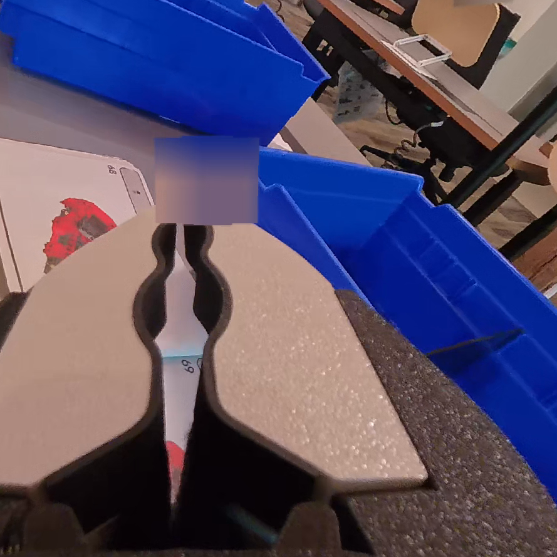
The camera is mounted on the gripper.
Quick one: depth of the spot at (196, 415)? 27.3 cm.
The spot at (265, 453) closer than the spot at (119, 9)? (Y/N) Y.
Distance between the spot at (196, 415) and the spot at (265, 453) please 21.5 cm.
In the actual world, the spot at (258, 313) is how far from the spot at (39, 115)? 36.2 cm.
Farther one, the spot at (54, 457) or the spot at (39, 115)? The spot at (39, 115).
Give me the range from the camera to the spot at (183, 418). 26.9 cm.
